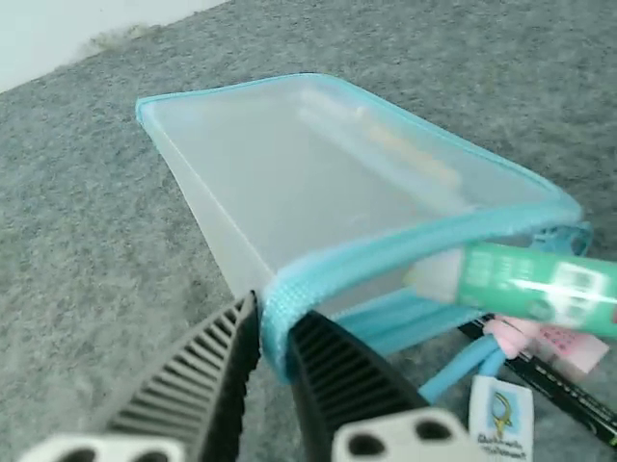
### Work out how far point <483, 412> is from the camera's viewpoint.
15.4 cm from the camera.

### what is distance of point <60, 368> to the camera
Close to 19.3 cm.

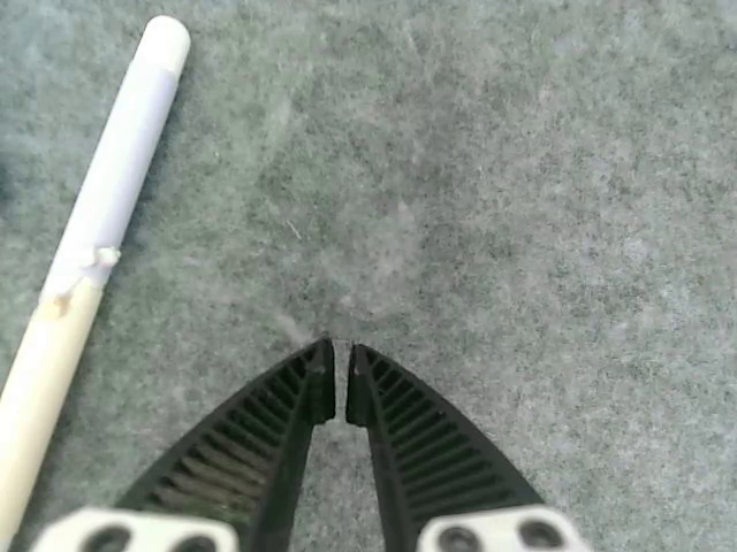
### Work out how far point <90, 240> is from the camera's viewpoint.
12.1 cm from the camera.

### what is distance of point <662, 278> to the camera
Close to 18.1 cm.

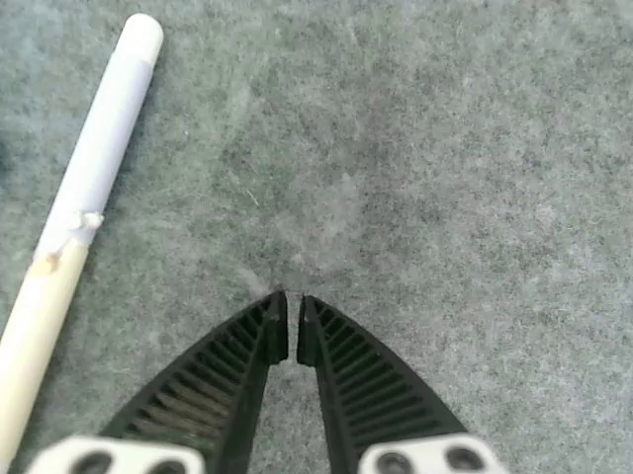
### Work out how far point <97, 140> is from the camera's viewpoint.
12.5 cm from the camera.

### what is distance of point <36, 272> to the camera
Close to 11.8 cm.

